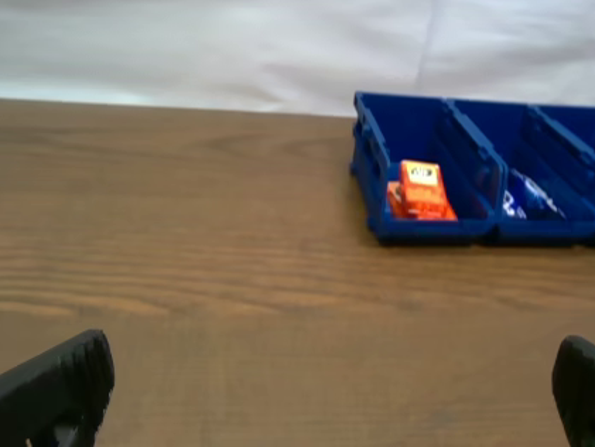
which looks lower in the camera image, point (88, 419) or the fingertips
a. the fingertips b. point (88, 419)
b.
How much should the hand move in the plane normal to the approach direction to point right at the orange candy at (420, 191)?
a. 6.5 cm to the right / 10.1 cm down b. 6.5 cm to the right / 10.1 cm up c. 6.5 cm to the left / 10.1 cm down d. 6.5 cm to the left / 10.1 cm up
a.
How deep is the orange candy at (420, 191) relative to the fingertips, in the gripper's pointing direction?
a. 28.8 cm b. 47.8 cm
a.
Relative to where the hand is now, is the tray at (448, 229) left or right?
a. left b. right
b.
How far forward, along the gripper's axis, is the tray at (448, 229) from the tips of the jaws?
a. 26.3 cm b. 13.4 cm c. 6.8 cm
a.
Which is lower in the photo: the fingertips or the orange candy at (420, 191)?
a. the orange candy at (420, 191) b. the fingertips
b.
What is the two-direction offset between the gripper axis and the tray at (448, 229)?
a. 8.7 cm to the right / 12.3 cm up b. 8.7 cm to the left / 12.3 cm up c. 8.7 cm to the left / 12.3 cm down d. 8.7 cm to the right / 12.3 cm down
d.
